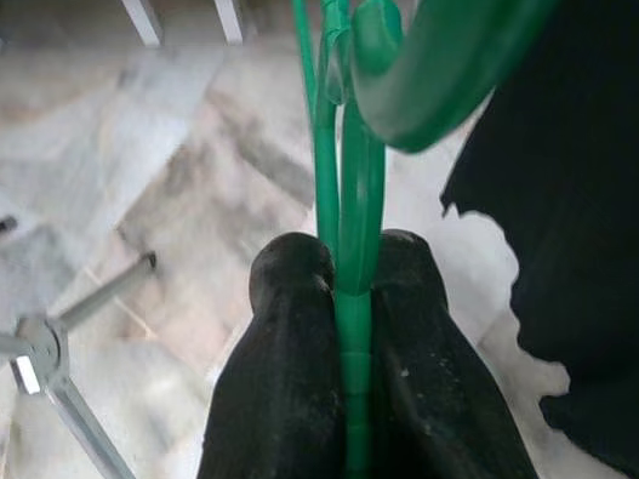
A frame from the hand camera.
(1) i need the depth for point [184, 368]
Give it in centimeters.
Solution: The depth is 75.4 centimeters.
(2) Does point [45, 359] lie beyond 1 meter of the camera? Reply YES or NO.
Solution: NO
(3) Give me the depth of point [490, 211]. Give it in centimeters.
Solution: It's roughly 59.0 centimeters from the lens.
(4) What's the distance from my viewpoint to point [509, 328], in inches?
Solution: 29.1 inches.
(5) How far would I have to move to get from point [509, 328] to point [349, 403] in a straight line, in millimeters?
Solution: I get 739 millimeters.
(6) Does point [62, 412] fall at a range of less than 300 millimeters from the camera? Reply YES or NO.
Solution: NO
